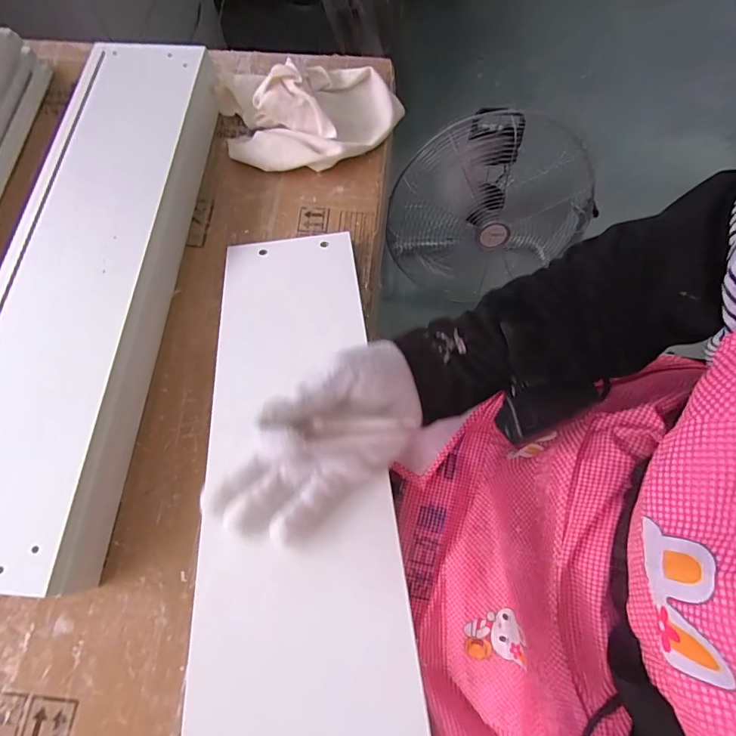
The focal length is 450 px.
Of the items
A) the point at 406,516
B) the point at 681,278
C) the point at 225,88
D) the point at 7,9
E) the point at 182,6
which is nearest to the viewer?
the point at 681,278

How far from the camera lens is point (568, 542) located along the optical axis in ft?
1.059

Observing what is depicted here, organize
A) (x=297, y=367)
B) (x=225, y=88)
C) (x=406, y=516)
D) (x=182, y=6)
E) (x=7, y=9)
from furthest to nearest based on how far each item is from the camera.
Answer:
(x=182, y=6) → (x=7, y=9) → (x=225, y=88) → (x=406, y=516) → (x=297, y=367)

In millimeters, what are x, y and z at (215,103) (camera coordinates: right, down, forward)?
(-183, -318, 540)

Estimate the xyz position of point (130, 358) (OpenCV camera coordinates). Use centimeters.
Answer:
(-21.5, -0.9, 40.6)

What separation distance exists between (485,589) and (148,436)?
0.330 meters

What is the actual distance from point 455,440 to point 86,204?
42.2 centimetres

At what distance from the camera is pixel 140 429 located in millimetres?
412

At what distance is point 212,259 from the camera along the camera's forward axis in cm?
47.7

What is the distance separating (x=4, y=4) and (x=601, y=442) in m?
1.312

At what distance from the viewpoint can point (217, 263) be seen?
475mm

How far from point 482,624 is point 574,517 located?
13.6 cm

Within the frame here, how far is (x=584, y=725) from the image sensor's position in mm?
324

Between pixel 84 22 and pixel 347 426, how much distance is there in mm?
1168

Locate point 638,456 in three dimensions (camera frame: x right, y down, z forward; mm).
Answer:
(201, 66, 334)

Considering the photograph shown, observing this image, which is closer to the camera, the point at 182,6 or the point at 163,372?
the point at 163,372

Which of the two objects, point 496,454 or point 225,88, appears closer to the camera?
point 496,454

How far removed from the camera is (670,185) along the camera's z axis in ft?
5.224

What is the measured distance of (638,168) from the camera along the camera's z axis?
5.224 feet

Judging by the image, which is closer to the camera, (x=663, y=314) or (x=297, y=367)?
(x=663, y=314)

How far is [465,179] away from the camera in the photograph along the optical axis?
1000 mm

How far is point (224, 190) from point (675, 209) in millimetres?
433

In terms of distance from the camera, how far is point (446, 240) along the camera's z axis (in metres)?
1.276
